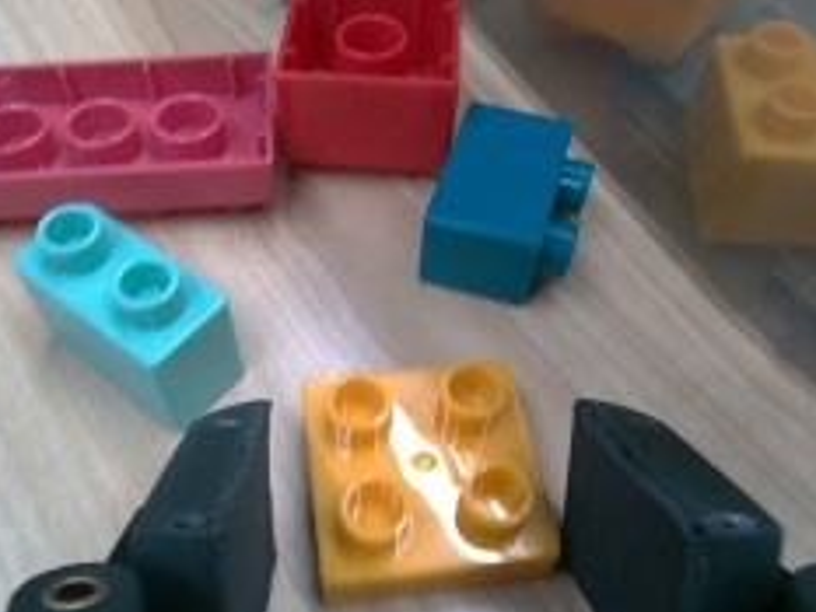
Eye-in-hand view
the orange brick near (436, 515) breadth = 0.03 m.
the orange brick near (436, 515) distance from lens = 0.10 m.
